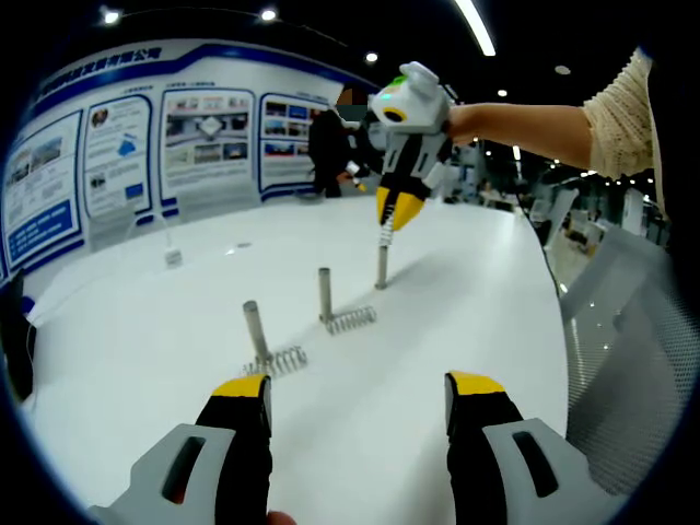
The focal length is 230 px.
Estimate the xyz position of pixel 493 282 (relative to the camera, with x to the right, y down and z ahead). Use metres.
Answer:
(0.228, 0.024, 0.329)

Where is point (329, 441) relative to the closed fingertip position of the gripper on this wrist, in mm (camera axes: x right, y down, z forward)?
(-19, 51, 1)

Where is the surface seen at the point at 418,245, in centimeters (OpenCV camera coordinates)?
(14.2, -5.0, 49.6)

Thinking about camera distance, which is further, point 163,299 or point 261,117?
point 261,117

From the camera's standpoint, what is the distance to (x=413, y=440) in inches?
4.54

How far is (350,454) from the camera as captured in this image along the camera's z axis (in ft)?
0.353

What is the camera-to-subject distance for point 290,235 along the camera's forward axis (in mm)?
555

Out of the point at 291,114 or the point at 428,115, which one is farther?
the point at 291,114

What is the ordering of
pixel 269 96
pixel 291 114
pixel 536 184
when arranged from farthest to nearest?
pixel 536 184
pixel 291 114
pixel 269 96

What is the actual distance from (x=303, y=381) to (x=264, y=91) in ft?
8.284

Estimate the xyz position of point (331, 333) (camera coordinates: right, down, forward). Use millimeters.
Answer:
(-22, 64, 221)

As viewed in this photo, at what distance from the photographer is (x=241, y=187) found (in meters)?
1.010

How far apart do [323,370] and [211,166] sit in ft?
7.002

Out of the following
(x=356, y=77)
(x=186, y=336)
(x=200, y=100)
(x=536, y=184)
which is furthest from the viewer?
(x=536, y=184)

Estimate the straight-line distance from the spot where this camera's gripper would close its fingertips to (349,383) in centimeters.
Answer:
5.7

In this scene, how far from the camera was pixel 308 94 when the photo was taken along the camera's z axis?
80.10 inches

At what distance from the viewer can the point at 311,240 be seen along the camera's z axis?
513 mm

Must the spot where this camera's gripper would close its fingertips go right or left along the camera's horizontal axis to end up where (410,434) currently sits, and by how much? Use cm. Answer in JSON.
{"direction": "right", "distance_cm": 3.3}

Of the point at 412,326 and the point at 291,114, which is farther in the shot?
the point at 291,114

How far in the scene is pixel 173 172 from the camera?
1.370 metres

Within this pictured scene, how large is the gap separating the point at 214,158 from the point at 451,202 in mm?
1945

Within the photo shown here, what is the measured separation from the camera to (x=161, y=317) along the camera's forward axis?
0.214 meters

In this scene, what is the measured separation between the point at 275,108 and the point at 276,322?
2.422 meters

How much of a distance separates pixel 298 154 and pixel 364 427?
255.5 centimetres

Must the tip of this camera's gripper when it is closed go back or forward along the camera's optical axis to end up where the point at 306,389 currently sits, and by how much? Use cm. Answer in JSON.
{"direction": "forward", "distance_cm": 4.0}

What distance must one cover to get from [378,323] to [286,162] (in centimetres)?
236.1

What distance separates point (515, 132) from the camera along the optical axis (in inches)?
8.21
